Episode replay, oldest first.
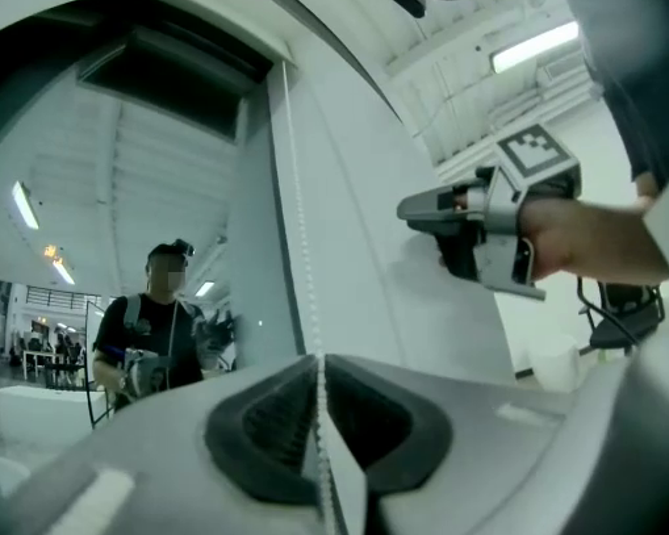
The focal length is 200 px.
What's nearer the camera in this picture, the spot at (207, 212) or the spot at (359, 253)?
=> Comparing the spot at (207, 212) with the spot at (359, 253), the nearer to the camera is the spot at (359, 253).
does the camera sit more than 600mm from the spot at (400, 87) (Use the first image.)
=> Yes.
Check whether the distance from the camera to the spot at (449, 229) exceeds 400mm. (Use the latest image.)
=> No.
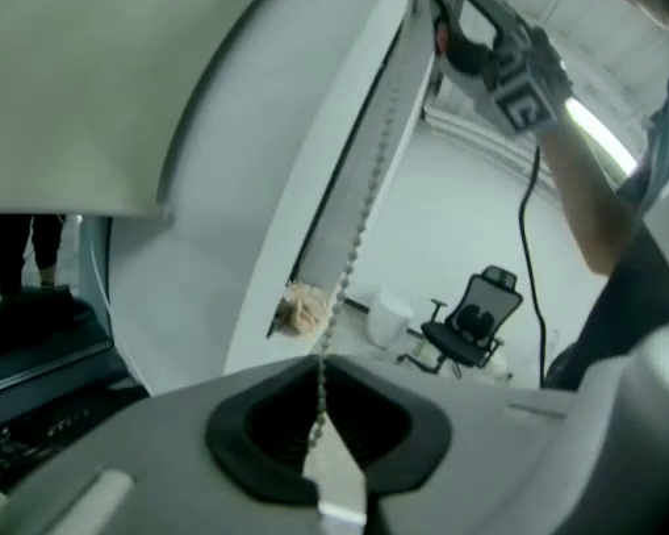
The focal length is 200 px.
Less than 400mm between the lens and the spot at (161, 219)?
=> Yes.
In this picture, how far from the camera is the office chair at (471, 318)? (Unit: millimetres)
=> The depth of the office chair at (471, 318) is 1677mm.
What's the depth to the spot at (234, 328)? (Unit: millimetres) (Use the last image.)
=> Looking through the camera, the spot at (234, 328) is about 188mm away.
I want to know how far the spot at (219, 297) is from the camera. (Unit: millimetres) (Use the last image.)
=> The spot at (219, 297) lies at roughly 184mm from the camera.
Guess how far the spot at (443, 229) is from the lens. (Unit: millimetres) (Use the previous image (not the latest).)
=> Looking through the camera, the spot at (443, 229) is about 219mm away.
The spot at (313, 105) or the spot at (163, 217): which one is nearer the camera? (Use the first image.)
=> Looking at the spot at (313, 105) and the spot at (163, 217), what sits nearer the lens is the spot at (313, 105).
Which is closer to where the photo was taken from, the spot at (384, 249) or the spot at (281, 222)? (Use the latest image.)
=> The spot at (384, 249) and the spot at (281, 222) differ in depth, and the closer of them is the spot at (281, 222).
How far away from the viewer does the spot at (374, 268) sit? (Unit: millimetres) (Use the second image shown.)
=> Looking through the camera, the spot at (374, 268) is about 2544mm away.
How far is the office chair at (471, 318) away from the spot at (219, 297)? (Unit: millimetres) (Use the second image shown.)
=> The distance of the office chair at (471, 318) from the spot at (219, 297) is about 2103mm.
